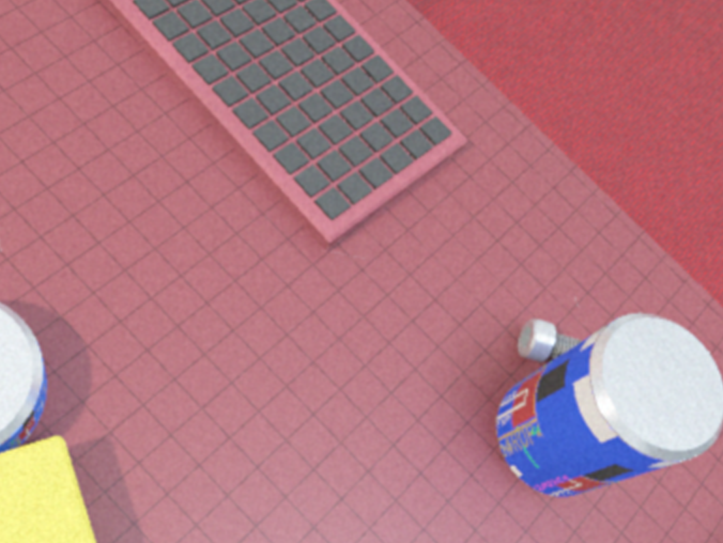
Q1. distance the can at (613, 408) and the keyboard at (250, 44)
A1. Straight line: 315 mm.

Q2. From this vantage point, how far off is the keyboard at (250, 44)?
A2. Looks like 513 mm.

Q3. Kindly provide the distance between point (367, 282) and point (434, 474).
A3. Just about 121 mm.

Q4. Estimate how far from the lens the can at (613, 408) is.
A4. Looks like 365 mm.

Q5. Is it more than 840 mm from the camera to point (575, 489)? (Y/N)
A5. N

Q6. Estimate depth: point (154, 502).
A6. Looks like 394 mm.

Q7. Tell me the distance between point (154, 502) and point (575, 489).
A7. 227 mm or so.

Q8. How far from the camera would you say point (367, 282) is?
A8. Point (367, 282) sits about 483 mm away.

